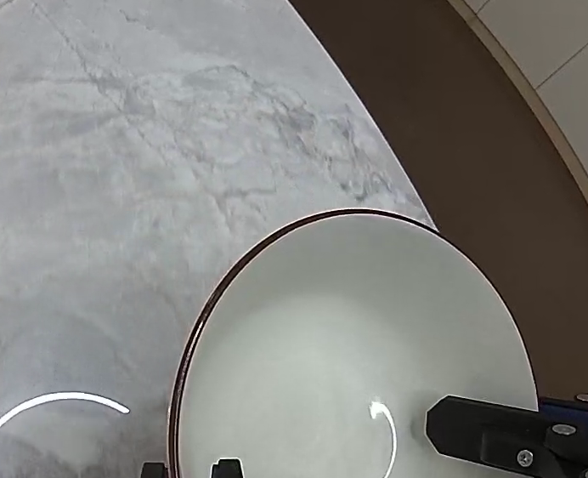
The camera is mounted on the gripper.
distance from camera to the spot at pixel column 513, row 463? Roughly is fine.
15 centimetres
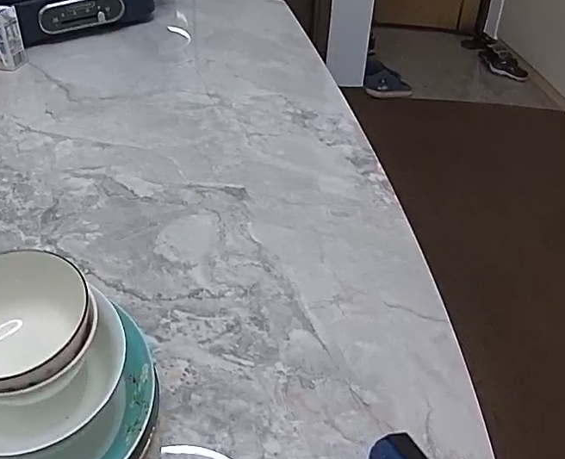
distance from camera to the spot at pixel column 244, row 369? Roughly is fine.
43 centimetres
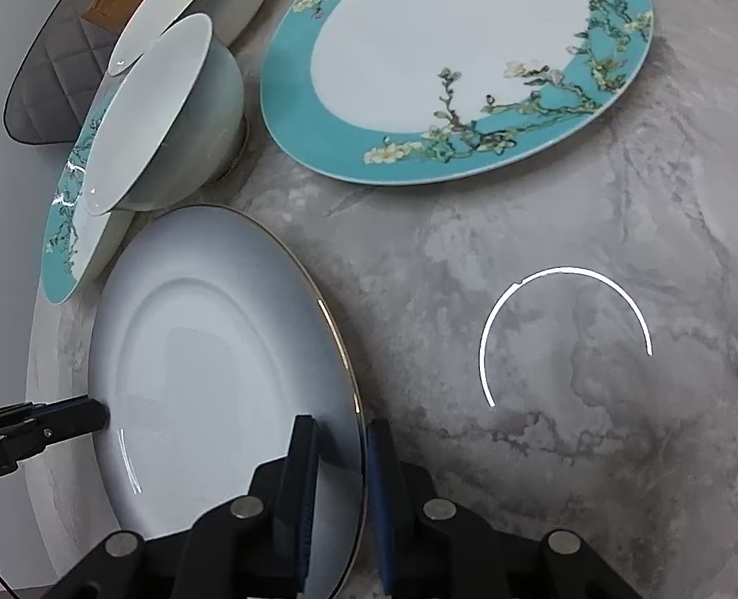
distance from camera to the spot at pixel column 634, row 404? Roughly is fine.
10 centimetres
